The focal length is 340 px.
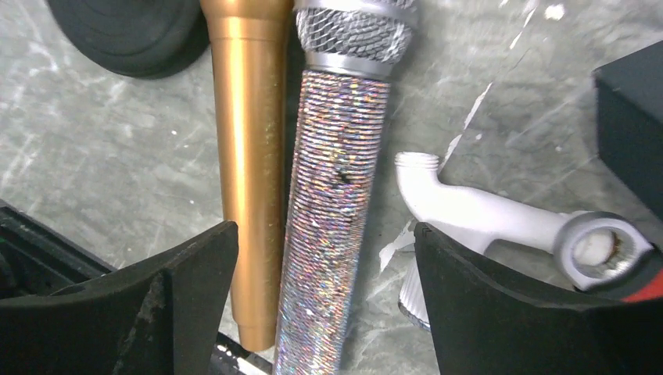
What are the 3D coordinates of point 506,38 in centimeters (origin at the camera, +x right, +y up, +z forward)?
(7.7, 6.7, 15.4)

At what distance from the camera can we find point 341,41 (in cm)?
12.5

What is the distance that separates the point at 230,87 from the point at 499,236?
5.49 inches

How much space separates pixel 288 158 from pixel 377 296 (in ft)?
0.31

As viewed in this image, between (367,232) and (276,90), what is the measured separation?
0.300ft

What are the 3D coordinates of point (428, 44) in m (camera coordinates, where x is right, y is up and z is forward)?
(0.043, 0.068, 0.162)

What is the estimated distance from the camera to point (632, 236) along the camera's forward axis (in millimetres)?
131

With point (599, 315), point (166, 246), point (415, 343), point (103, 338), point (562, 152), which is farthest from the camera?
point (166, 246)

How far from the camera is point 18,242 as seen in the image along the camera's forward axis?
9.99 inches

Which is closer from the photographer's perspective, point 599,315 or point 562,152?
point 599,315

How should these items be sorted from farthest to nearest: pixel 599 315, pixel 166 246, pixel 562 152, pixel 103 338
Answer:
pixel 166 246, pixel 562 152, pixel 103 338, pixel 599 315

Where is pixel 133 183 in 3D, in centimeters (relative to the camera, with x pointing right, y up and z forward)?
(-13.6, 0.1, 22.4)

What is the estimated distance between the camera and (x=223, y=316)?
23.3cm

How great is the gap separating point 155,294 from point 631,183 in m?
0.16

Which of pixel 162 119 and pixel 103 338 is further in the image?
pixel 162 119

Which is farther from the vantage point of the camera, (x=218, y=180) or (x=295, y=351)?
(x=218, y=180)

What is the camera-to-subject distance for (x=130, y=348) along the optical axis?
73 millimetres

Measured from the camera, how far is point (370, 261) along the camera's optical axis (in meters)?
0.20

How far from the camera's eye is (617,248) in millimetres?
137

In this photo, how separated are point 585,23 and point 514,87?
0.04 metres

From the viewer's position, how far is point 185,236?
0.22 m

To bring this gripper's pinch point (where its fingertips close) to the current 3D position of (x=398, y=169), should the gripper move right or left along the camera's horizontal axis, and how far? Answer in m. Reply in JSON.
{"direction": "right", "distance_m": 0.034}

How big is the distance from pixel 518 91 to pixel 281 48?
111 mm

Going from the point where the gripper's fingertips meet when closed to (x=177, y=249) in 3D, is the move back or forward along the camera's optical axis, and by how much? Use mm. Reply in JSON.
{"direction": "back", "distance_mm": 42}

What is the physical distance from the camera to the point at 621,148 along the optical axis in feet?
0.40

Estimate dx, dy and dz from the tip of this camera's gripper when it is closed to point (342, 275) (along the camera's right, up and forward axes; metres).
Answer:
(0.008, -0.024, 0.012)

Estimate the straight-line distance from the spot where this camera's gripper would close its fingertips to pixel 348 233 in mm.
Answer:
11
